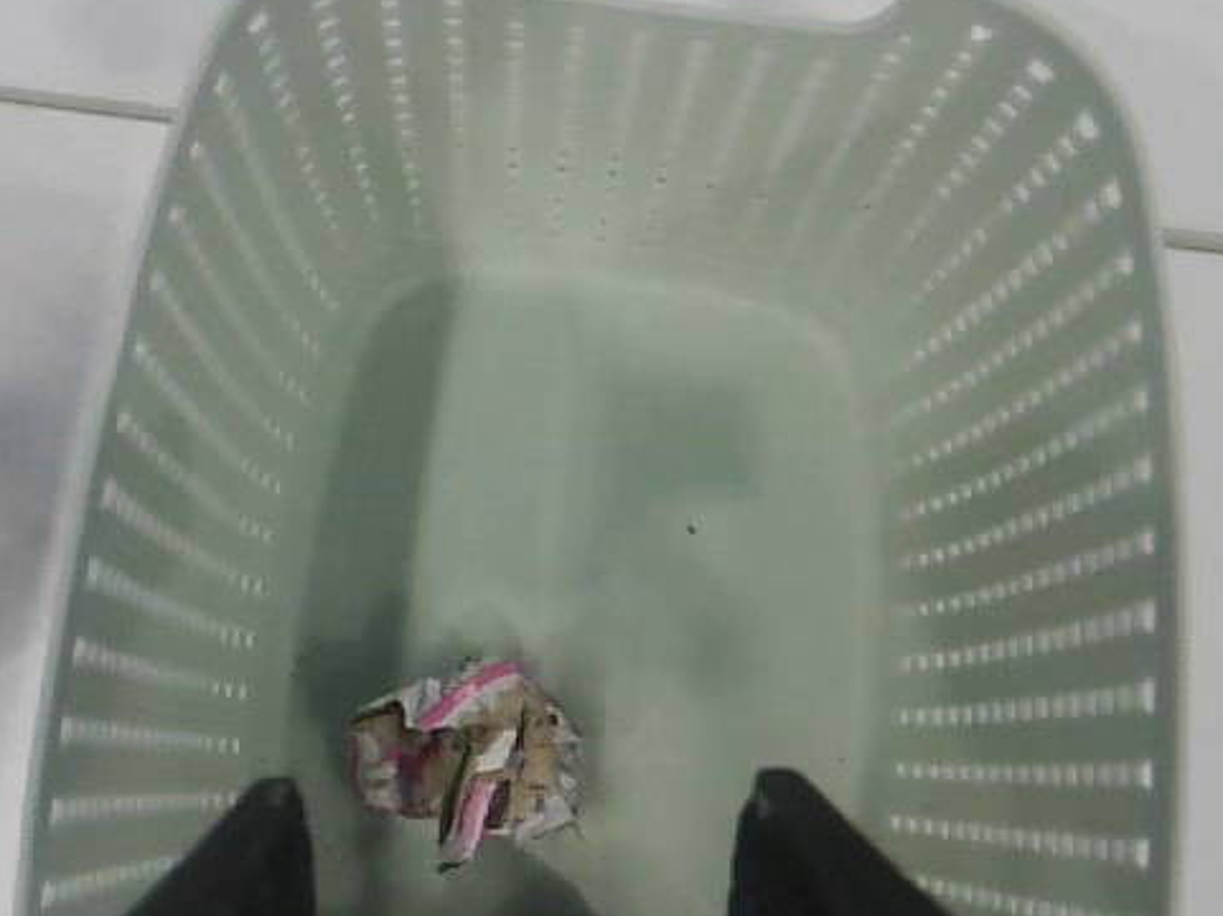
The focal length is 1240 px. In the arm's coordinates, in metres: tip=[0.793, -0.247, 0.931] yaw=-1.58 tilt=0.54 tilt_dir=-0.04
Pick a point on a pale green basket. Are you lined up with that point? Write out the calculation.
Pale green basket: at (1008, 494)
Where the gripper would land: (492, 750)
Gap right in the image ≈ 0.094 m
Gap up in the image ≈ 0.046 m
Image right, in the arm's axes = (cos(yaw), sin(yaw)) = (cos(-1.58), sin(-1.58)) = (-0.009, -1.000)
Image up, in the arm's axes = (-sin(yaw), cos(yaw)) = (1.000, -0.009)
Move = gap right * image right + gap up * image up = 0.094 * (-0.009, -1.000) + 0.046 * (1.000, -0.009) = (0.045, -0.094) m
Target = tip + move = (0.793, -0.247) + (0.045, -0.094) = (0.838, -0.341) m
Length of the move = sqrt(0.045^2 + (-0.094)^2) = 0.104 m
Lined up (within 0.02 m)? 0.104 >= 0.02, so no
